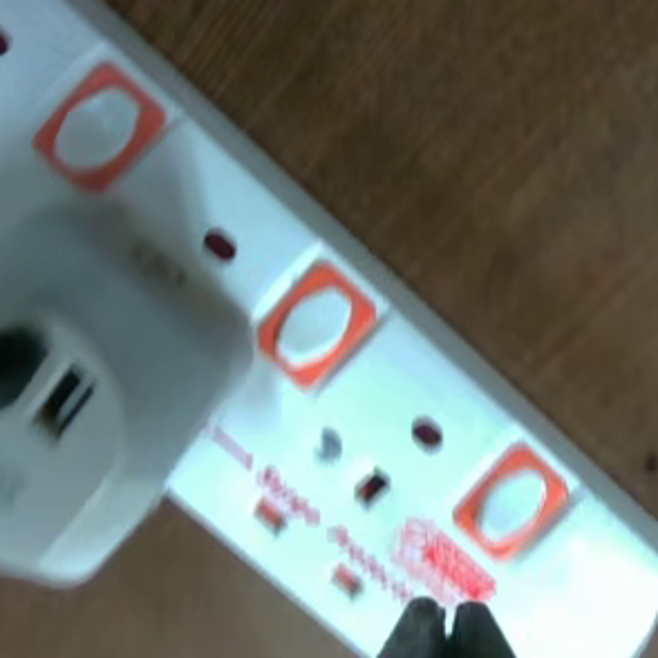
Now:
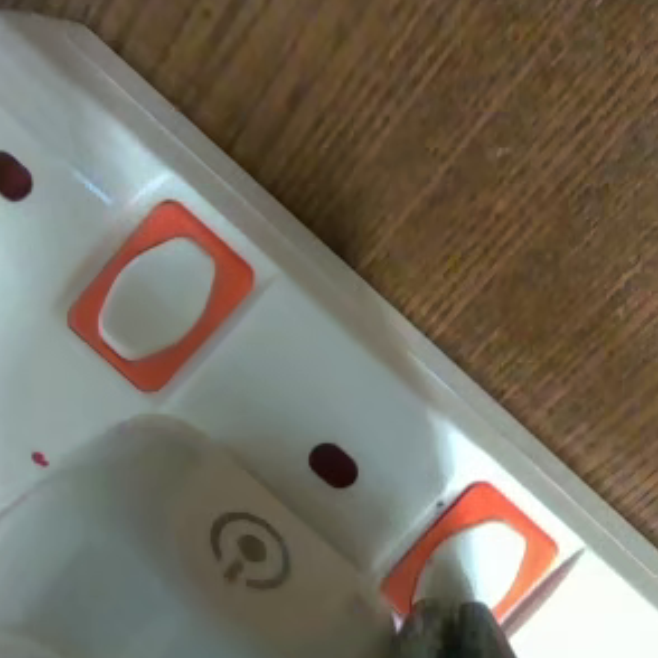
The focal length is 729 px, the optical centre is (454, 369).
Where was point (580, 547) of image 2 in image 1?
[391, 311]
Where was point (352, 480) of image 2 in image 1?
[233, 253]
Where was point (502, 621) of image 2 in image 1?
[337, 356]
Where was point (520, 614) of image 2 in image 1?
[349, 351]
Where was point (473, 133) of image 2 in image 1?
[323, 30]
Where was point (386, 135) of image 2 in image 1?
[263, 31]
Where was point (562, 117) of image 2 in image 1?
[382, 19]
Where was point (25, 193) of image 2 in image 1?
[6, 50]
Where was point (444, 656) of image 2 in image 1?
on the gripper
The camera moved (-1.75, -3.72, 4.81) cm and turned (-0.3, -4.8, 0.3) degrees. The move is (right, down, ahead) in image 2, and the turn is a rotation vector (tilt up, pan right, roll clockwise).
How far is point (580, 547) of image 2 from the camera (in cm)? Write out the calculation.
In image 1: (391, 311)
Lens distortion: small
With the camera's turn undone = (391, 311) rotated by (0.3, 4.8, -0.3) degrees = (452, 308)
Parallax in y = 308 - 547 = -239 px
Pixels from centre = 308 - 369 = -61 px
Depth = (focal length * move down - pixels from centre * move ahead) / parallax = (729 * (-3.72) - (-61) * 4.81) / (-239) = (-2711.88 - (-293.41)) / (-239) = -2418.47 / (-239) = 10.1 cm
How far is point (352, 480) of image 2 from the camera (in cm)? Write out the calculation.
In image 1: (233, 253)
Lens distortion: small
With the camera's turn undone = (233, 253) rotated by (0.3, 4.8, -0.3) degrees = (297, 253)
Parallax in y = 253 - 480 = -227 px
Pixels from centre = 253 - 369 = -116 px
Depth = (focal length * move down - pixels from centre * move ahead) / parallax = (729 * (-3.72) - (-116) * 4.81) / (-227) = (-2711.88 - (-557.96)) / (-227) = -2153.92 / (-227) = 9.5 cm
